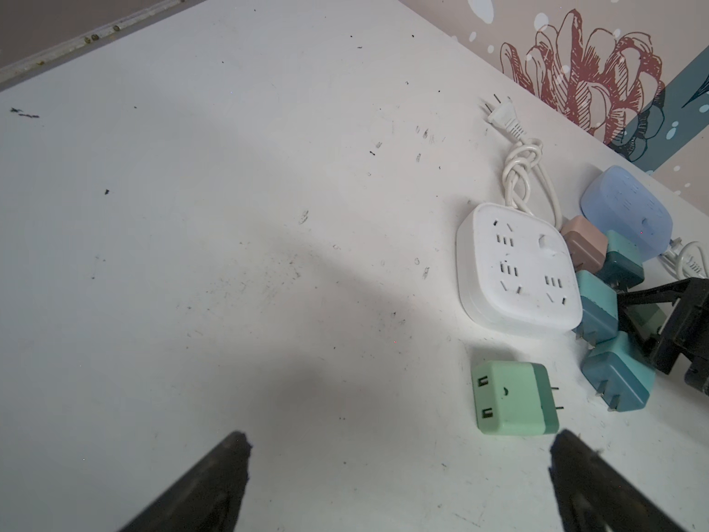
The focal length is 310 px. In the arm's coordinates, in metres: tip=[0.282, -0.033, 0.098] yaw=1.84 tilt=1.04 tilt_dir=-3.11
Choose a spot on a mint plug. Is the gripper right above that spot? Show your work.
Mint plug: at (513, 404)
Going straight down, the gripper lands at: (332, 455)
Error right in the image: about 0.102 m
Error up in the image: about 0.024 m
Image right, in the arm's axes = (cos(yaw), sin(yaw)) = (cos(1.84), sin(1.84)) = (-0.266, 0.964)
Image up, in the arm's axes = (-sin(yaw), cos(yaw)) = (-0.964, -0.266)
Move = error right * image right + error up * image up = 0.102 * (-0.266, 0.964) + 0.024 * (-0.964, -0.266) = (-0.050, 0.092) m
Goal = tip + move = (0.282, -0.033) + (-0.050, 0.092) = (0.232, 0.059) m
Distance to move = sqrt((-0.050)^2 + 0.092^2) = 0.105 m
Lined up (within 0.02 m)? 0.105 >= 0.02, so no
